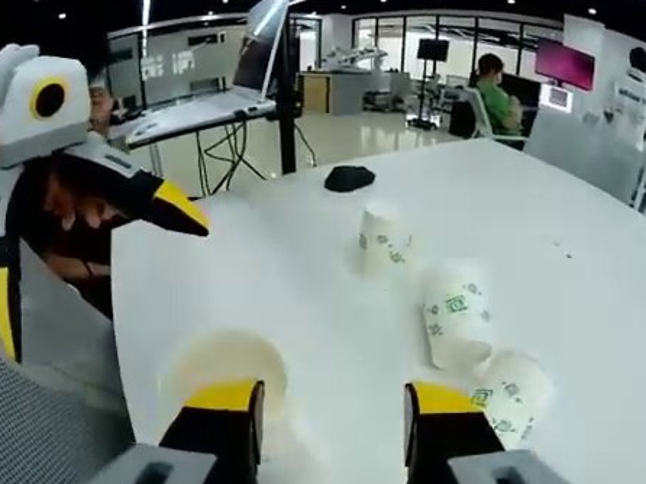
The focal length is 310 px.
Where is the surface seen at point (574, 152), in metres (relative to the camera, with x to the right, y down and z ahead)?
(0.834, -0.294, 0.727)

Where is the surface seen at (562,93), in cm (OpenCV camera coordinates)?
(215.6, -133.9, 187.1)

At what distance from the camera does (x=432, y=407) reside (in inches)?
3.58

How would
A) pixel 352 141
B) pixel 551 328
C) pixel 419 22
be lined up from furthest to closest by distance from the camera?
pixel 419 22 → pixel 352 141 → pixel 551 328

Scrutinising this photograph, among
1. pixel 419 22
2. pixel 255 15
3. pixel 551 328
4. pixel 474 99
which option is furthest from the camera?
pixel 419 22

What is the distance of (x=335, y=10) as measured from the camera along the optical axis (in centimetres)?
471.4

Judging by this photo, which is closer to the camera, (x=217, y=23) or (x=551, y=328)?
(x=551, y=328)

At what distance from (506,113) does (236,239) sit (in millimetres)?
2056

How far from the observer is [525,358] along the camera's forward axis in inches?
6.97

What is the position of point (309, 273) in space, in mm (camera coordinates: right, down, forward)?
(-16, 37, 363)

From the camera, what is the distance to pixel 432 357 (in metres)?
0.26

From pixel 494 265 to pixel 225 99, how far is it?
62.5 cm

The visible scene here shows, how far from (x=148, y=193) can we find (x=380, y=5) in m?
6.27

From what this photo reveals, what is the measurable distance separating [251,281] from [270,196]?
22.8 cm

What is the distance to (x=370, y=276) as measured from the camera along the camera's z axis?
1.121ft

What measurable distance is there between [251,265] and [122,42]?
6.47 m

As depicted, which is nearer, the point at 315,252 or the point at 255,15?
the point at 315,252

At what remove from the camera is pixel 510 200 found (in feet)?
1.79

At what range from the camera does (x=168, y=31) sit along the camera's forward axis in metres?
4.21

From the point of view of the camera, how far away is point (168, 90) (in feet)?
15.25

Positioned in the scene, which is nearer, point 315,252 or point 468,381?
point 468,381

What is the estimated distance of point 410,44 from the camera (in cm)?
465.0

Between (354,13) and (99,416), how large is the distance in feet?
21.29
